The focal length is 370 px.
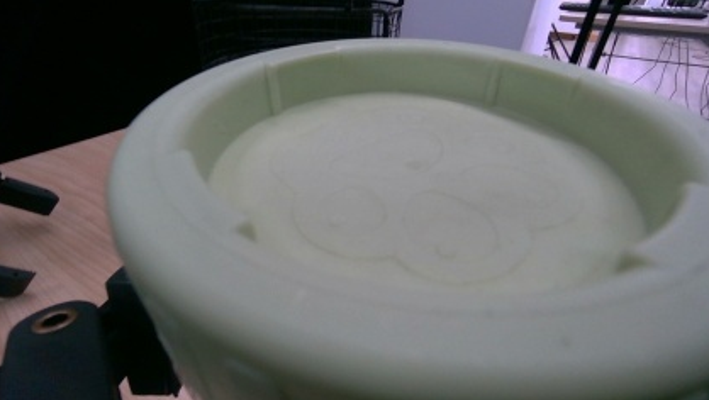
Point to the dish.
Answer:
(419,207)

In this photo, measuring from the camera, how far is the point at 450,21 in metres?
1.572

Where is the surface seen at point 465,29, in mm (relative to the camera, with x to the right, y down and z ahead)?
(476, -730, 1572)

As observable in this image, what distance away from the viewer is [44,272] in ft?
0.947

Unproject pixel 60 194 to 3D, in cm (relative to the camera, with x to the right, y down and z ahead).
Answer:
(-30.7, -0.6, 38.2)

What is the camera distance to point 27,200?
31.2 cm

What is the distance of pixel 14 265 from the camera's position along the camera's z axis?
293 millimetres

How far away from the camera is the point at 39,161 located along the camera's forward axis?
0.436 meters

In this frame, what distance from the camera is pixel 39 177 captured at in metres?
0.407

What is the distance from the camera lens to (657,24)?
120.0cm

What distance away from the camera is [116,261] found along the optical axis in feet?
0.988
